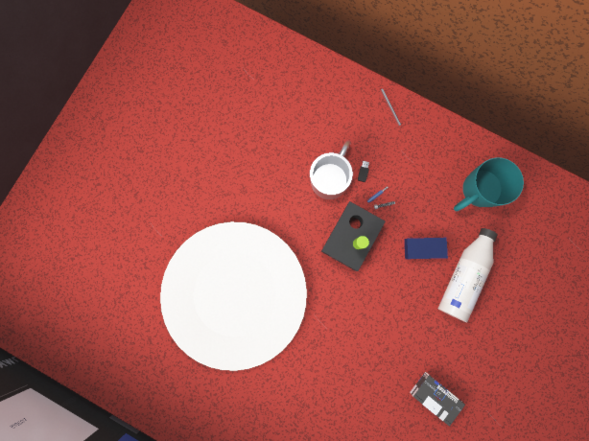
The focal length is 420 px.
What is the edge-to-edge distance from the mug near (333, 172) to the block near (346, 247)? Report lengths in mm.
20 mm.
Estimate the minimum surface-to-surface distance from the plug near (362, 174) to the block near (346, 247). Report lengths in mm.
50 mm.
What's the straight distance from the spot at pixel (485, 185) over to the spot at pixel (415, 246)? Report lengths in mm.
183 mm.
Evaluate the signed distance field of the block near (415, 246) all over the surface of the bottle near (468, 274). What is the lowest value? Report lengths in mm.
21 mm.
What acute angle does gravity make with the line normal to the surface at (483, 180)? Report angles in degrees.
0 degrees.
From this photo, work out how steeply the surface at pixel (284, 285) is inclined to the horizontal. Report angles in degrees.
15 degrees.
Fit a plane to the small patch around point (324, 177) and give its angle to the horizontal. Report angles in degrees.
0 degrees.
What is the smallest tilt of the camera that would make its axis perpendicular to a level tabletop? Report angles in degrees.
6 degrees.
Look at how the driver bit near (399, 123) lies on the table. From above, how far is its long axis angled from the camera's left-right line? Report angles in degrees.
65 degrees.
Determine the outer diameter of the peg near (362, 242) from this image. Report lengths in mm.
20 mm.
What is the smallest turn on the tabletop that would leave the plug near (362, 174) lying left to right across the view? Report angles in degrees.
76 degrees.
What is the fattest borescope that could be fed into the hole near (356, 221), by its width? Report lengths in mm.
25 mm.
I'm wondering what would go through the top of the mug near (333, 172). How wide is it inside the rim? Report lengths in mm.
65 mm.
